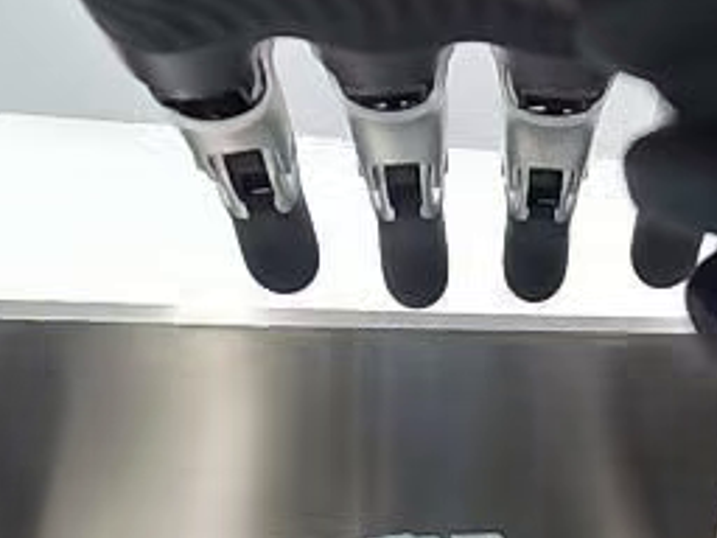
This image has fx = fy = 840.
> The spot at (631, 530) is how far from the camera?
403 millimetres
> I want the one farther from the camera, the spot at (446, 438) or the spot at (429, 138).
The spot at (446, 438)
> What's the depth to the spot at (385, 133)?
166 millimetres
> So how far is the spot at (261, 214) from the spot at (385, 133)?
27 millimetres
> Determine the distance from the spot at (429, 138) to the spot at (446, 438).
244 millimetres
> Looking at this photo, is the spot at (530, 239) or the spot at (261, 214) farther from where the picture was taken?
The spot at (530, 239)
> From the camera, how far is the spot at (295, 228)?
174 millimetres
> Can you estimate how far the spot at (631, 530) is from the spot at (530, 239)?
257 millimetres
